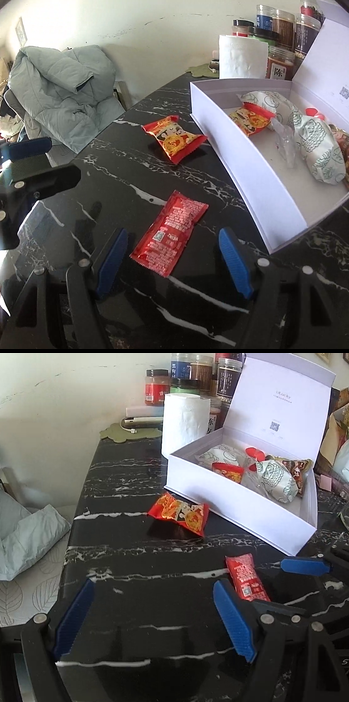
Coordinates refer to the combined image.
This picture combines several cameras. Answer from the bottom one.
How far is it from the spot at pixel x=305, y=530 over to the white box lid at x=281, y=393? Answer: 33.1 cm
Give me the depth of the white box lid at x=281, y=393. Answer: 30.0 cm
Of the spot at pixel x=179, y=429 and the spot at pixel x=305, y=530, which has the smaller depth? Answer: the spot at pixel x=305, y=530
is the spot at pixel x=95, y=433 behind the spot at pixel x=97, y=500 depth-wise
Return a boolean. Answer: true
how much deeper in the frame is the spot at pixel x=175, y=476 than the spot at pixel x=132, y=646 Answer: 12.8 cm
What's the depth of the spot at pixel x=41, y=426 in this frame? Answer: 44.3 cm
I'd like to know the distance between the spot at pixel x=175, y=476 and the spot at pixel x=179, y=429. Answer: 10.8 cm
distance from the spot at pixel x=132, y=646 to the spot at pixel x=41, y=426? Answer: 65.8 cm
